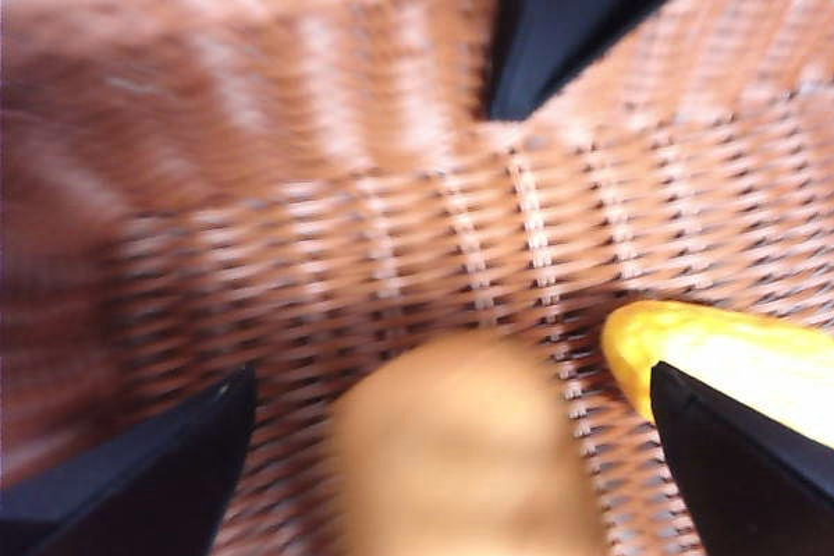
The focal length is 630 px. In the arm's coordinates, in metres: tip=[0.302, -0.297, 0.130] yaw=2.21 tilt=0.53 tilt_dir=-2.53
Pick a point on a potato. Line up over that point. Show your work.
Potato: pixel (467, 481)
Where the gripper would land: (455, 383)
Offset right in the image ≈ 0.002 m
Offset up in the image ≈ -0.020 m
Image right, in the arm's axes = (cos(yaw), sin(yaw)) = (cos(2.21), sin(2.21)) = (-0.597, 0.803)
Image up, in the arm's axes = (-sin(yaw), cos(yaw)) = (-0.803, -0.597)
Move = offset right · image right + offset up · image up = 0.002 · (-0.597, 0.803) + (-0.020) · (-0.803, -0.597) = (0.015, 0.014) m
Goal = tip + move = (0.302, -0.297) + (0.015, 0.014) = (0.317, -0.283) m
Distance to move = √(0.015² + 0.014²) = 0.021 m
Lined up before the move (within 0.02 m)? 0.021 ≥ 0.02, so no
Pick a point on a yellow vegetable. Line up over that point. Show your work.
Yellow vegetable: pixel (752, 368)
Where the gripper would land: (455, 383)
Offset right in the image ≈ 0.077 m
Offset up in the image ≈ 0.004 m
Image right, in the arm's axes = (cos(yaw), sin(yaw)) = (cos(2.21), sin(2.21)) = (-0.597, 0.803)
Image up, in the arm's axes = (-sin(yaw), cos(yaw)) = (-0.803, -0.597)
Move = offset right · image right + offset up · image up = 0.077 · (-0.597, 0.803) + 0.004 · (-0.803, -0.597) = (-0.049, 0.059) m
Goal = tip + move = (0.302, -0.297) + (-0.049, 0.059) = (0.253, -0.238) m
Distance to move = √((-0.049)² + 0.059²) = 0.077 m
Lined up before the move (within 0.02 m)? 0.077 ≥ 0.02, so no
